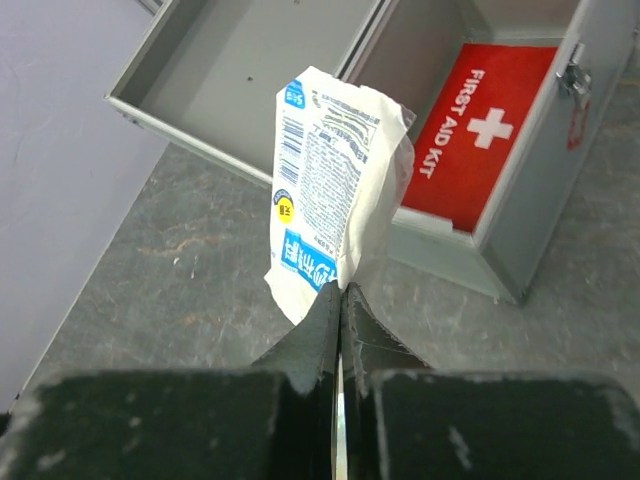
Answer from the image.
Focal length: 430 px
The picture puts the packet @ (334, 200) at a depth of 15.4 centimeters.
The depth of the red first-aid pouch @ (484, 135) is 35.2 centimeters.
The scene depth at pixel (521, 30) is 38.7 centimeters.
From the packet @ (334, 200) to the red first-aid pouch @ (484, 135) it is 25.0 centimeters.
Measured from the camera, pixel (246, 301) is 46.9 centimeters away.
